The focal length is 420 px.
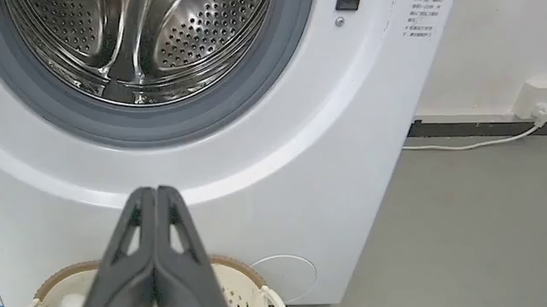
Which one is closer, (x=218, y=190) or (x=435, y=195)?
(x=218, y=190)

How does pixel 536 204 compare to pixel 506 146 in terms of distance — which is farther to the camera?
pixel 506 146

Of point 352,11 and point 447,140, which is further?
point 447,140

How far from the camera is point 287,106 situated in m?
0.493

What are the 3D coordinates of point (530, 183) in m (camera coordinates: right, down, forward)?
(0.580, 0.072, 1.125)

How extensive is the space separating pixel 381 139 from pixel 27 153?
0.411 metres

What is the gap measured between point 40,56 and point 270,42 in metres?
0.254

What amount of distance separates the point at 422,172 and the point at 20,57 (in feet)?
3.080

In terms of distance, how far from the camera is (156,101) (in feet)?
1.616

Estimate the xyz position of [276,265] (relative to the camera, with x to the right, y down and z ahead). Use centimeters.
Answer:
(0.2, 16.0, 61.0)

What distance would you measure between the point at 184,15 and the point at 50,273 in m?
0.503

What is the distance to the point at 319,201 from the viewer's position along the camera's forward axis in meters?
0.557

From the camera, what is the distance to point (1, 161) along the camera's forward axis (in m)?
0.432

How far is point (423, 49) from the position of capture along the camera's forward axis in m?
0.470

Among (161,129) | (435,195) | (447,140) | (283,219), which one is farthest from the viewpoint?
(447,140)

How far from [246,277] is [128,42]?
19.26 inches

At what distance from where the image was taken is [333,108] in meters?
0.495

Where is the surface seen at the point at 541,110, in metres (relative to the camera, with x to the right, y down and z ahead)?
(0.651, -0.105, 1.222)

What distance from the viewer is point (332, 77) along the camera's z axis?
0.485 m

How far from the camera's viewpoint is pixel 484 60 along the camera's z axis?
115.7 centimetres

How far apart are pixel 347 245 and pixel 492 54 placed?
765 millimetres

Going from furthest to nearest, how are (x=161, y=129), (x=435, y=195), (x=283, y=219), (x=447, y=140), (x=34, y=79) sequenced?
(x=447, y=140) > (x=435, y=195) > (x=283, y=219) > (x=161, y=129) > (x=34, y=79)

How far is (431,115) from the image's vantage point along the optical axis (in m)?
1.208
